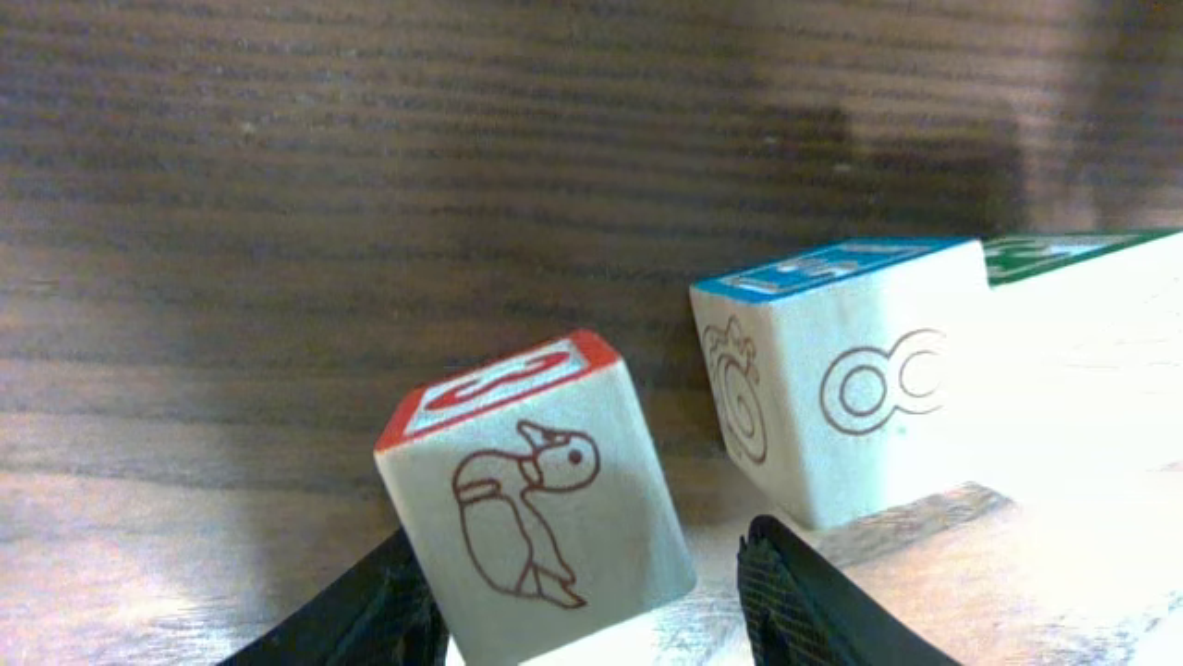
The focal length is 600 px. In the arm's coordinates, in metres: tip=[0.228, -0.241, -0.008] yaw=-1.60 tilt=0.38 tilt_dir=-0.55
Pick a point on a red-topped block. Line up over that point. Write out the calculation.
Red-topped block: pixel (538, 489)
Where the gripper would land: (589, 546)
Offset right in the image: about -0.011 m
Offset up in the image: about 0.020 m
Image right, in the arm's axes = (cos(yaw), sin(yaw)) = (cos(-1.60), sin(-1.60)) = (-0.029, -1.000)
Image up, in the arm's axes = (-sin(yaw), cos(yaw)) = (1.000, -0.029)
Move = offset right * image right + offset up * image up = -0.011 * (-0.029, -1.000) + 0.020 * (1.000, -0.029) = (0.020, 0.010) m
Target = tip + move = (0.228, -0.241) + (0.020, 0.010) = (0.248, -0.231) m
Distance to move = sqrt(0.020^2 + 0.010^2) = 0.022 m
Lined up to begin with (within 0.02 m)? 0.022 >= 0.02, so no
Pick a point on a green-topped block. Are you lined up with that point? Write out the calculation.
Green-topped block: pixel (1091, 354)
Where the gripper would land: (589, 546)
Offset right in the image: about 0.064 m
Offset up in the image: about 0.033 m
Image right, in the arm's axes = (cos(yaw), sin(yaw)) = (cos(-1.60), sin(-1.60)) = (-0.029, -1.000)
Image up, in the arm's axes = (-sin(yaw), cos(yaw)) = (1.000, -0.029)
Move = offset right * image right + offset up * image up = 0.064 * (-0.029, -1.000) + 0.033 * (1.000, -0.029) = (0.031, -0.065) m
Target = tip + move = (0.228, -0.241) + (0.031, -0.065) = (0.259, -0.306) m
Distance to move = sqrt(0.031^2 + (-0.065)^2) = 0.072 m
Lined up (within 0.02 m)? 0.072 >= 0.02, so no
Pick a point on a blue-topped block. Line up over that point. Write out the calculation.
Blue-topped block: pixel (841, 380)
Where the gripper would land: (589, 546)
Offset right in the image: about 0.026 m
Offset up in the image: about 0.031 m
Image right, in the arm's axes = (cos(yaw), sin(yaw)) = (cos(-1.60), sin(-1.60)) = (-0.029, -1.000)
Image up, in the arm's axes = (-sin(yaw), cos(yaw)) = (1.000, -0.029)
Move = offset right * image right + offset up * image up = 0.026 * (-0.029, -1.000) + 0.031 * (1.000, -0.029) = (0.030, -0.027) m
Target = tip + move = (0.228, -0.241) + (0.030, -0.027) = (0.258, -0.268) m
Distance to move = sqrt(0.030^2 + (-0.027)^2) = 0.040 m
Lined up to begin with (within 0.02 m)? 0.040 >= 0.02, so no
